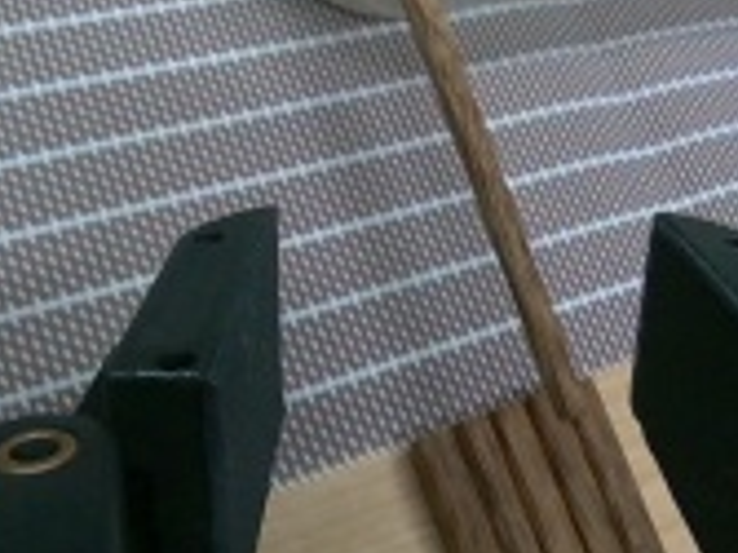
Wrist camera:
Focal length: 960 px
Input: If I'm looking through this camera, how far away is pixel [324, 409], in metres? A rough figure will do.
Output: Pixel [324, 409] sits about 0.15 m away.
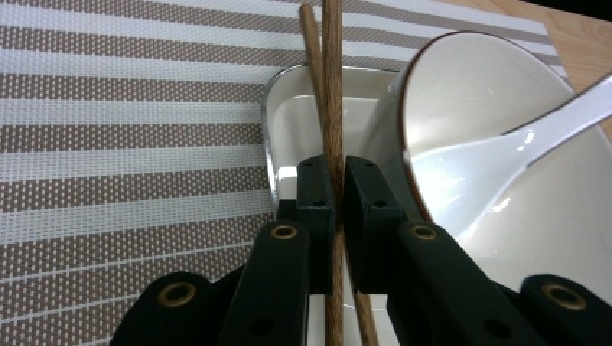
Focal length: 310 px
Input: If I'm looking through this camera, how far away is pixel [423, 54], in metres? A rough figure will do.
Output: Pixel [423, 54] sits about 0.11 m away.
